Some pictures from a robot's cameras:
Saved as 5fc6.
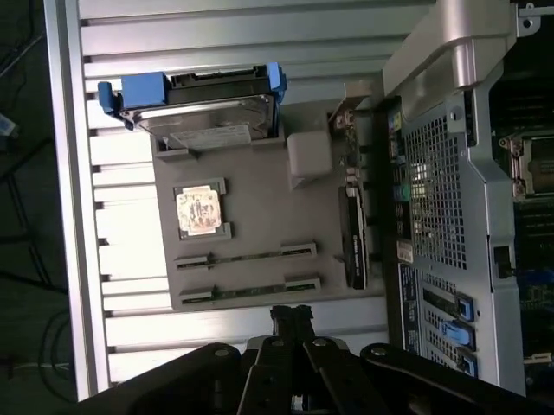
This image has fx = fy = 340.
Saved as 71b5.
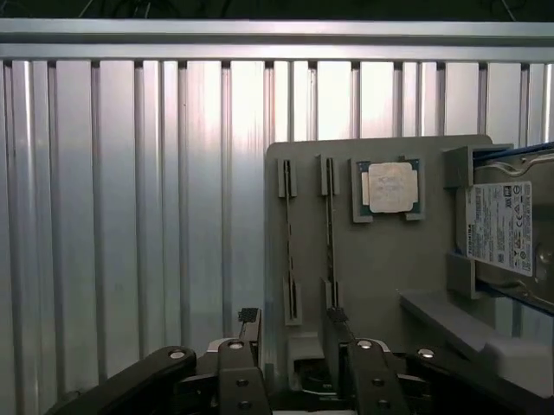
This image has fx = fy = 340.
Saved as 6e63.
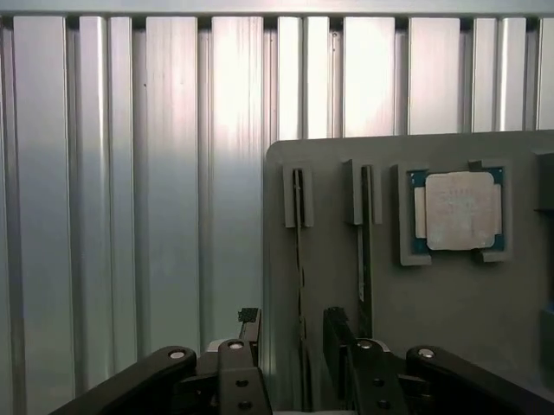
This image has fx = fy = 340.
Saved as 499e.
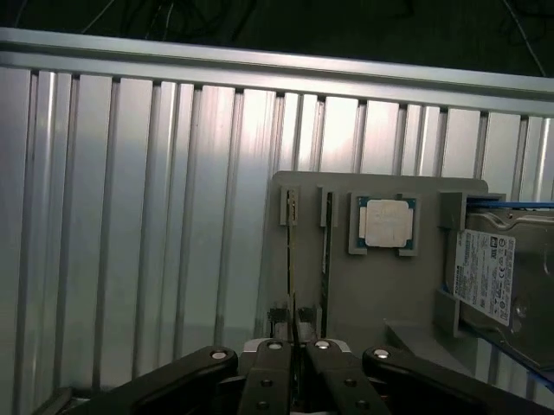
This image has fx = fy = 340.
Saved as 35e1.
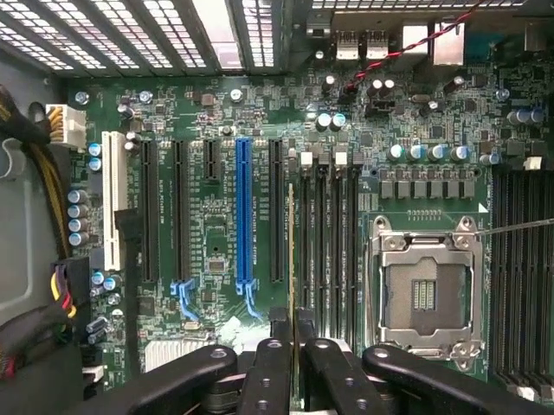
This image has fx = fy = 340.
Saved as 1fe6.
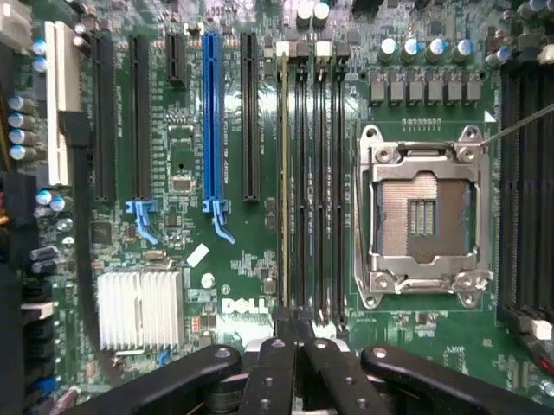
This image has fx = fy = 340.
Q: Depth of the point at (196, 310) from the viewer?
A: 196 millimetres or so.
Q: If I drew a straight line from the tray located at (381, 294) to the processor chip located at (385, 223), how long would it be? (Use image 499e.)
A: Around 69 millimetres.
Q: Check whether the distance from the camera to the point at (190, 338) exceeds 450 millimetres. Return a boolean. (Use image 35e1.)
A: False
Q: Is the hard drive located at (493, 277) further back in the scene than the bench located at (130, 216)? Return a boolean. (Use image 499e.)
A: False
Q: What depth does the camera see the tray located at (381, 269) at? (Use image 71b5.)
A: The camera is 309 millimetres from the tray located at (381, 269).
